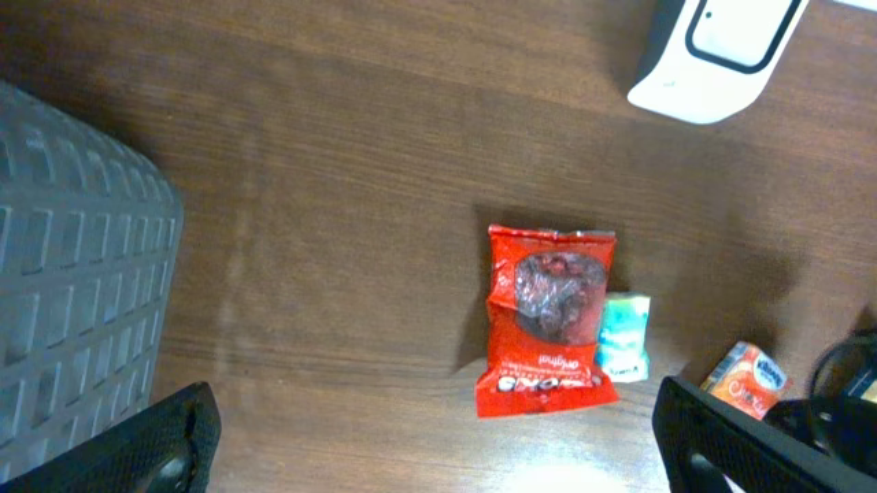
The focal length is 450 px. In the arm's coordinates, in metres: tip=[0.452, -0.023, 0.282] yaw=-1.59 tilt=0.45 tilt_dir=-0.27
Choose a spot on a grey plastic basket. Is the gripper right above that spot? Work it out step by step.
Grey plastic basket: pixel (89, 200)
Going straight down, the gripper lands at: (398, 280)
Error right in the image ~ -0.149 m
Error up in the image ~ 0.052 m
Image right, in the arm's axes = (cos(yaw), sin(yaw)) = (cos(-1.59), sin(-1.59)) = (-0.019, -1.000)
Image up, in the arm's axes = (-sin(yaw), cos(yaw)) = (1.000, -0.019)
Move = error right * image right + error up * image up = -0.149 * (-0.019, -1.000) + 0.052 * (1.000, -0.019) = (0.055, 0.148) m
Goal = tip + move = (0.452, -0.023) + (0.055, 0.148) = (0.507, 0.125) m
Distance to move = sqrt(0.055**2 + 0.148**2) = 0.158 m
Lined up (within 0.02 m)? 0.158 >= 0.02, so no
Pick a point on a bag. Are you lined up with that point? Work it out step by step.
Bag: pixel (543, 377)
Going straight down, the gripper lands at: (398, 280)
Error right in the image ~ 0.117 m
Error up in the image ~ -0.077 m
Image right, in the arm's axes = (cos(yaw), sin(yaw)) = (cos(-1.59), sin(-1.59)) = (-0.019, -1.000)
Image up, in the arm's axes = (-sin(yaw), cos(yaw)) = (1.000, -0.019)
Move = error right * image right + error up * image up = 0.117 * (-0.019, -1.000) + (-0.077) * (1.000, -0.019) = (-0.079, -0.116) m
Goal = tip + move = (0.452, -0.023) + (-0.079, -0.116) = (0.373, -0.139) m
Distance to move = sqrt((-0.079)**2 + (-0.116)**2) = 0.140 m
Lined up (within 0.02 m)? 0.140 >= 0.02, so no
